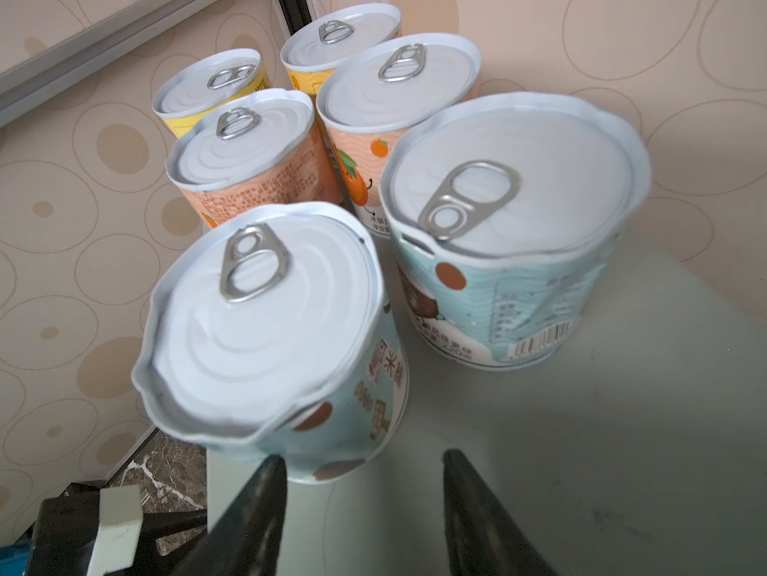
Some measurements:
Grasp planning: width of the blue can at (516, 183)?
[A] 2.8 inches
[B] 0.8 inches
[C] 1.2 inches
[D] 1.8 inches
A
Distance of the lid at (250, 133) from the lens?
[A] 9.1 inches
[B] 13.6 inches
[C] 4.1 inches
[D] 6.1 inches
D
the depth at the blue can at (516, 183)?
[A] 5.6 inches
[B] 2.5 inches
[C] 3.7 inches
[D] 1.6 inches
C
